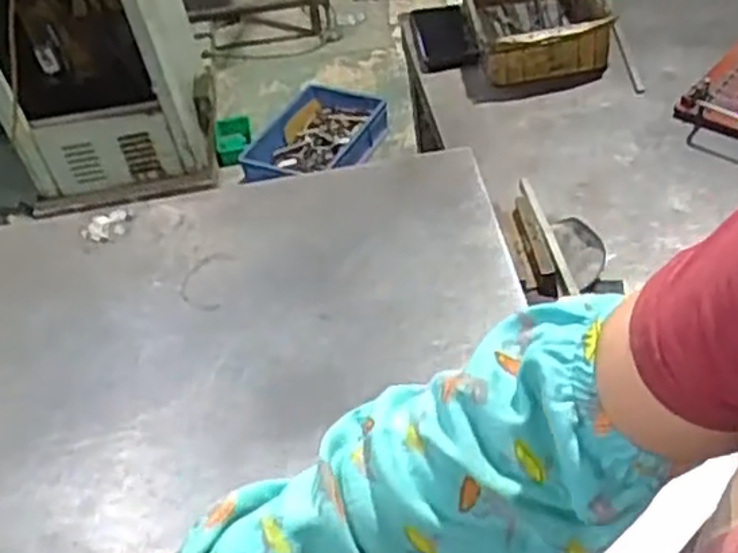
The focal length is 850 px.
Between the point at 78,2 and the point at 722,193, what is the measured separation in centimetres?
162.4

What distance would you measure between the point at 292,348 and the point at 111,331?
0.497 feet

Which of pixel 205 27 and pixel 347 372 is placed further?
pixel 205 27

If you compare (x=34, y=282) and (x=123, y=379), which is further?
(x=34, y=282)

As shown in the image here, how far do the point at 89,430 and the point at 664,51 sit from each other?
89.5 centimetres

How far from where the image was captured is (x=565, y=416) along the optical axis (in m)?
0.361

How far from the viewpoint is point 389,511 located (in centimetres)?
39.4

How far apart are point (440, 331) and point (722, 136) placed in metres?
0.533

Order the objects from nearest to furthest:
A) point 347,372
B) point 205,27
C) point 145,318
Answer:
point 347,372
point 145,318
point 205,27

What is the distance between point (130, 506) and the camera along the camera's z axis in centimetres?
59.3

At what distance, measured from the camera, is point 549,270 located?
838 mm

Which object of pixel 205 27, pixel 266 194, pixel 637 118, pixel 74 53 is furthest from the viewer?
pixel 205 27

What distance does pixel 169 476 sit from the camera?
0.601m

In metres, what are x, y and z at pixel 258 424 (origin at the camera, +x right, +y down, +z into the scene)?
(-0.079, 0.107, 0.630)

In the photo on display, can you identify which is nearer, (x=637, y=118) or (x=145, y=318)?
(x=145, y=318)

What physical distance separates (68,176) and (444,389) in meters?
1.880

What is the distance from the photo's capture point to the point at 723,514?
0.902ft

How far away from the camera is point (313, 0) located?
2621 millimetres

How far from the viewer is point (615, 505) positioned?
0.365 meters

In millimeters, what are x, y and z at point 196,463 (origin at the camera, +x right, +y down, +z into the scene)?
(-118, 130, 607)

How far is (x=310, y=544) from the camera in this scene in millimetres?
397

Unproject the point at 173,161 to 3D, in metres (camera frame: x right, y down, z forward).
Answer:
(-0.460, -0.274, 2.100)

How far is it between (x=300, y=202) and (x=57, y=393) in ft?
0.860
